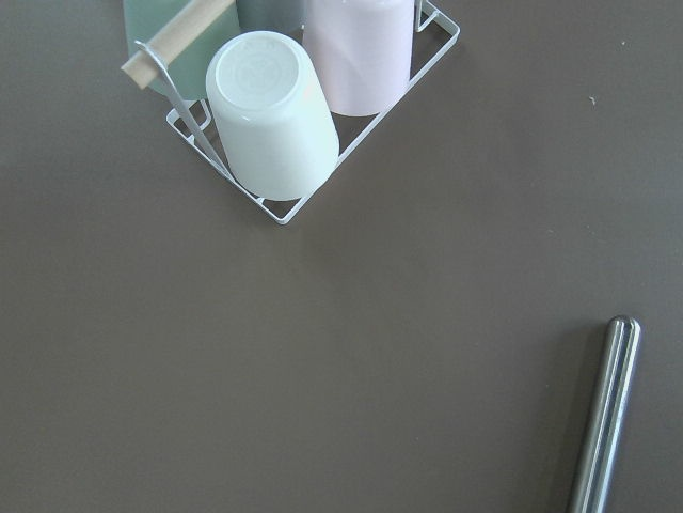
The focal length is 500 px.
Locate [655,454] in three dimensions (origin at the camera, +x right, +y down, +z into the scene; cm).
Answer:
(24.5, 15.2, 38.5)

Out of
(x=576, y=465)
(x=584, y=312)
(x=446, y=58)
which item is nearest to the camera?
(x=576, y=465)

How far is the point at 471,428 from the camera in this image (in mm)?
388

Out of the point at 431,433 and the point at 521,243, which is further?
the point at 521,243

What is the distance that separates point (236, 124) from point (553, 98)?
30.3cm

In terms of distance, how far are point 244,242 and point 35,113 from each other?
0.711ft

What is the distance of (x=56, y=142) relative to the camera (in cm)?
42.4

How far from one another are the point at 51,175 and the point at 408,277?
1.024 feet

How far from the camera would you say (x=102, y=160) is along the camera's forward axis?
422 millimetres

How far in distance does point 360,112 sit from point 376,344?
0.179 meters

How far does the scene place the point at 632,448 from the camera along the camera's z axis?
1.267ft

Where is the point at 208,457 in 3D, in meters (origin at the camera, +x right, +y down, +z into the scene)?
(-0.103, 0.153, 0.383)

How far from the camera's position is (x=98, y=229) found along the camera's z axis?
1.352 ft

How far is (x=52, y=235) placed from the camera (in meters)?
0.411

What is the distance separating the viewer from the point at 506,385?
0.393 meters

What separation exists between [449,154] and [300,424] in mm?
254

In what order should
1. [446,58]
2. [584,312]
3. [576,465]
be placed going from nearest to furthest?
1. [576,465]
2. [584,312]
3. [446,58]

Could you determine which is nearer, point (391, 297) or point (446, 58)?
point (391, 297)

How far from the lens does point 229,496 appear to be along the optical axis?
37.9 cm

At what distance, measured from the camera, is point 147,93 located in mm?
432

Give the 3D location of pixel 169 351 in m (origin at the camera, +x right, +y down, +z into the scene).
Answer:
(-0.138, 0.073, 0.396)

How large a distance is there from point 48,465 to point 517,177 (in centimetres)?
44.1
